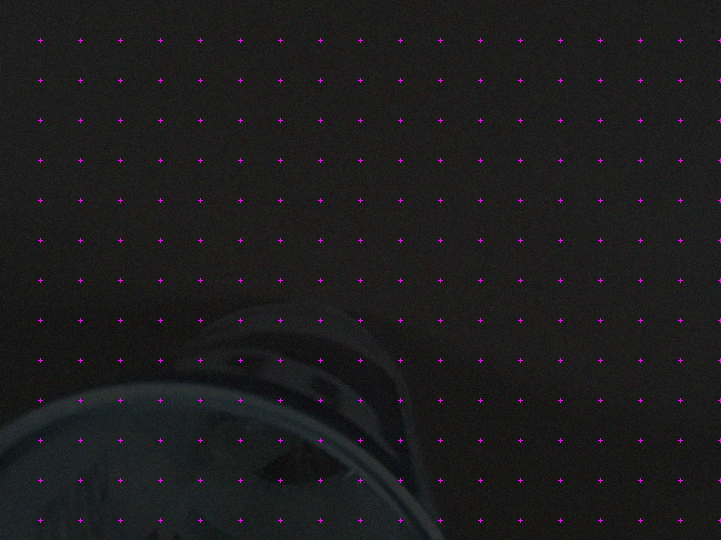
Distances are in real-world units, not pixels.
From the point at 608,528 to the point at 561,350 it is 0.066 meters.
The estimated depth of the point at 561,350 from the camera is 0.328 meters.
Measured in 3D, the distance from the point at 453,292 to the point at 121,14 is 0.137 meters.
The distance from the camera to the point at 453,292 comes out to 0.327 meters.
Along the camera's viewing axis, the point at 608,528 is 0.330 meters out.
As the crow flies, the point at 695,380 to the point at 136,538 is 0.202 meters.
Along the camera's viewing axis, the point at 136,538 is 0.214 meters out.
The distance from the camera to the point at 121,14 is 0.324 meters.
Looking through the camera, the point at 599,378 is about 0.328 meters away.
